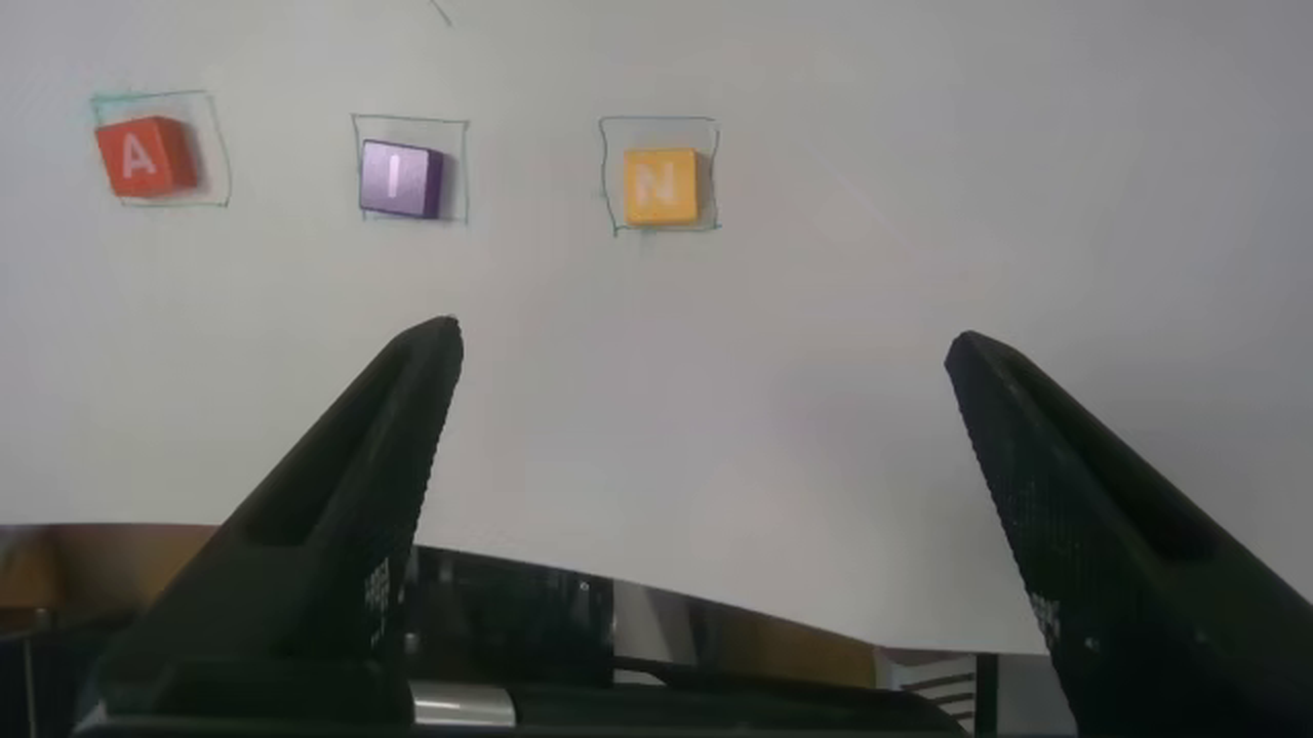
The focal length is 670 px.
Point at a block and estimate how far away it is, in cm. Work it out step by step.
Position in the image: (144, 144)
Edges: (108, 167), (188, 147)
Size in the image = √((188 − 108)² + (167 − 147)²) = 82 px
Actual size ≈ 3.4 cm
Distance = focal length × actual size / size in the image = 670 × 3.4 / 82 = 27.8 cm
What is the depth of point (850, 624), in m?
0.321
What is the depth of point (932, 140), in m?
0.274
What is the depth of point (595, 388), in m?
0.307
